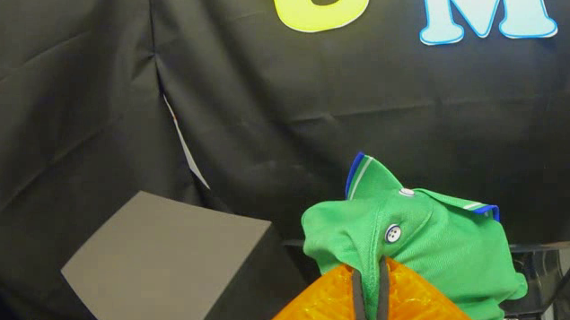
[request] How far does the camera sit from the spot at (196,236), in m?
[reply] 0.387 metres
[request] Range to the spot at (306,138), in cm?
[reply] 86.9 centimetres
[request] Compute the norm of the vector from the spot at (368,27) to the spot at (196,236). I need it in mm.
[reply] 651 millimetres
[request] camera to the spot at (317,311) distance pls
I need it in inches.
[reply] 3.8 inches
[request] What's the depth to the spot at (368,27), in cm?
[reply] 63.5 centimetres
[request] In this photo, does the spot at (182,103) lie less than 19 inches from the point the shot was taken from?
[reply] no
